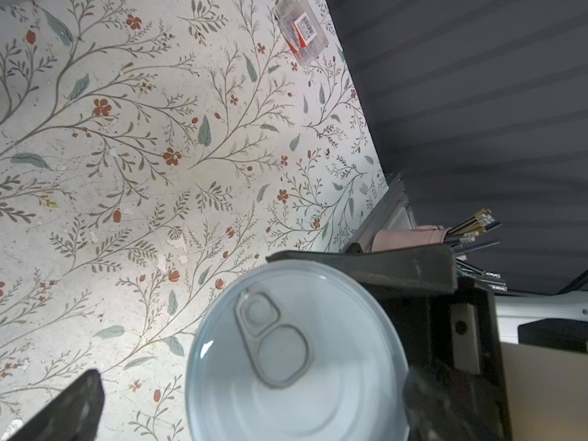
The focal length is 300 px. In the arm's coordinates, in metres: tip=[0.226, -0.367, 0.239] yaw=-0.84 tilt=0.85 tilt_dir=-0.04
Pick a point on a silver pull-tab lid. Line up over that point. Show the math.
Silver pull-tab lid: at (291, 376)
Going straight down, the gripper lands at: (240, 382)
Gap right in the picture ≈ 0.016 m
Gap up in the picture ≈ 0.000 m
Picture right, in the arm's axes = (cos(yaw), sin(yaw)) = (cos(-0.84), sin(-0.84)) = (0.667, -0.745)
Picture up, in the arm's axes = (-sin(yaw), cos(yaw)) = (0.745, 0.667)
Move = gap right * picture right + gap up * picture up = 0.016 * (0.667, -0.745) + 0.000 * (0.745, 0.667) = (0.011, -0.012) m
Goal = tip + move = (0.226, -0.367) + (0.011, -0.012) = (0.237, -0.379) m
Distance to move = sqrt(0.011^2 + (-0.012)^2) = 0.016 m
Lined up before the move (within 0.02 m)? 0.016 < 0.02, so yes
